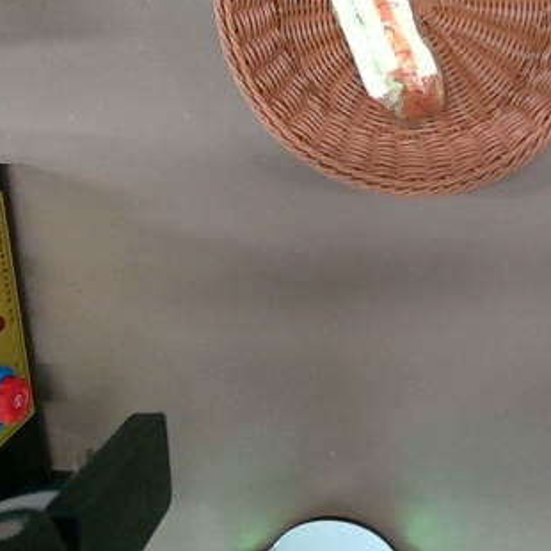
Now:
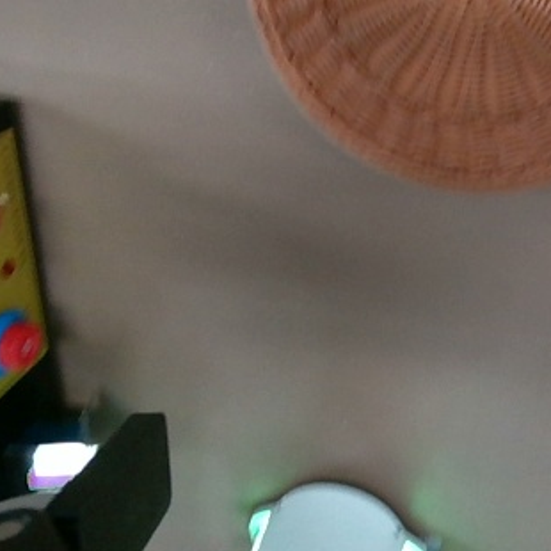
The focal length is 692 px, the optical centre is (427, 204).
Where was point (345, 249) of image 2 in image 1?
[320, 273]
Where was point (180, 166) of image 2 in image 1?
[162, 211]
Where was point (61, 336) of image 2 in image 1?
[47, 397]
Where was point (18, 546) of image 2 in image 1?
on the gripper
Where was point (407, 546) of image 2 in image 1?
out of view
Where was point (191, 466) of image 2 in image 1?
[182, 522]
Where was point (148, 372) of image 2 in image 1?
hidden
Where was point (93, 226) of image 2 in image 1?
[79, 279]
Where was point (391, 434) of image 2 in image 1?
[378, 457]
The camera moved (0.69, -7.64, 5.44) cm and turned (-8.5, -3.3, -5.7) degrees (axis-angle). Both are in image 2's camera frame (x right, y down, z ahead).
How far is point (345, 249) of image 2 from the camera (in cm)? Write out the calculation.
In image 1: (320, 273)
Lens distortion: small
Corrected for the turn = (320, 273) rotated by (8.5, 3.3, 5.7) degrees = (360, 161)
Parallax in y = 161 - 249 = -88 px
Pixels from centre = 161 - 204 = -43 px
Depth = (focal length * move down - pixels from centre * move ahead) / parallax = (692 * (-7.64) - (-43) * 5.44) / (-88) = (-5286.88 - (-233.92)) / (-88) = -5052.96 / (-88) = 57.4 cm
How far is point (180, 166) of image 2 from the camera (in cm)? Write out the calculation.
In image 1: (162, 211)
Lens distortion: small
Corrected for the turn = (162, 211) rotated by (8.5, 3.3, 5.7) degrees = (210, 84)
Parallax in y = 84 - 166 = -82 px
Pixels from centre = 84 - 204 = -120 px
Depth = (focal length * move down - pixels from centre * move ahead) / parallax = (692 * (-7.64) - (-120) * 5.44) / (-82) = (-5286.88 - (-652.8)) / (-82) = -4634.08 / (-82) = 56.5 cm
